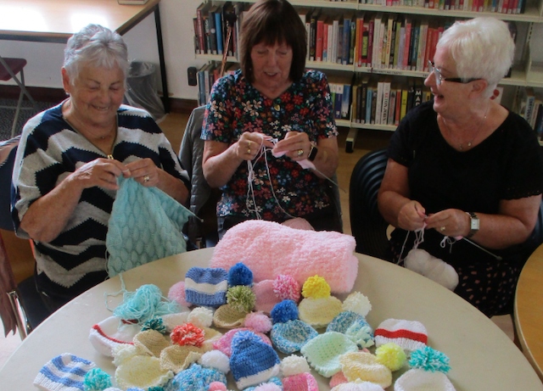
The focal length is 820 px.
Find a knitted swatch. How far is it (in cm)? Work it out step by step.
Location: (143, 226)
Edges: (115, 275), (163, 192)
Size in pixels = sqrt((163 - 115)^2 + (275 - 192)^2) = 96 px
True size ≈ 27.5 cm
Depth = focal length * true size / size in pixels = 820 * 27.5 / 96 = 234.9 cm
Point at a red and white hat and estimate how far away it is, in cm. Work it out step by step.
Location: (401, 333)
Edges: (374, 332), (427, 336)
Size in pixels = sqrt((427 - 374)^2 + (336 - 332)^2) = 53 px
True size ≈ 12.8 cm
Depth = focal length * true size / size in pixels = 820 * 12.8 / 53 = 198.0 cm
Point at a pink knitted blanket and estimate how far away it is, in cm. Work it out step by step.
Location: (289, 254)
Edges: (218, 243), (357, 264)
Size in pixels = sqrt((357 - 218)^2 + (264 - 243)^2) = 141 px
True size ≈ 37.5 cm
Depth = focal length * true size / size in pixels = 820 * 37.5 / 141 = 218.1 cm
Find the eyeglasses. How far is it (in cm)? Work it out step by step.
Location: (445, 79)
Edges: (428, 68), (478, 79)
Size in pixels = sqrt((478 - 428)^2 + (79 - 68)^2) = 51 px
True size ≈ 15.2 cm
Depth = focal length * true size / size in pixels = 820 * 15.2 / 51 = 244.4 cm
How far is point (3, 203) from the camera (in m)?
2.422
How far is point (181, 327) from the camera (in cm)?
198.1
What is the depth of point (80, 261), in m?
2.419
